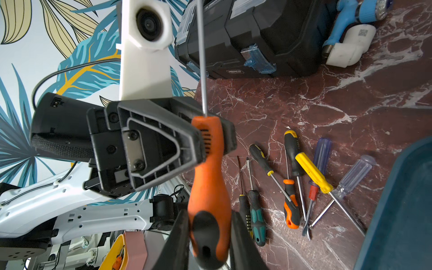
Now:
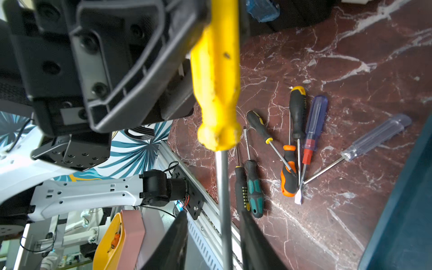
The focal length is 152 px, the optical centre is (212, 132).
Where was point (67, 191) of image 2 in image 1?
[86, 215]
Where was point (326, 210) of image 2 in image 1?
[321, 242]
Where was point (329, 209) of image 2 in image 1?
[324, 241]
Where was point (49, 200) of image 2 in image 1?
[70, 223]
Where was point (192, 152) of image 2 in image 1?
hidden
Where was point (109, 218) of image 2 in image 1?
[108, 238]
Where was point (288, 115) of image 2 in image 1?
[285, 152]
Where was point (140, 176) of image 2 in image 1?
[150, 201]
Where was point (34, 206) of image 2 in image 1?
[57, 230]
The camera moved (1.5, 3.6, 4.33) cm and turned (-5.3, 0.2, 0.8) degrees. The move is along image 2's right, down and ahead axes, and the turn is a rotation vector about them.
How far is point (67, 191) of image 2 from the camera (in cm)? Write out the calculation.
In image 1: (86, 215)
Lens distortion: small, but non-square pixels can throw off triangulation
Estimated depth ≈ 31.2 cm
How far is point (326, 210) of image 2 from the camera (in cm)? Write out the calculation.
In image 1: (321, 242)
Lens distortion: small, but non-square pixels can throw off triangulation
Estimated depth ≈ 22.5 cm
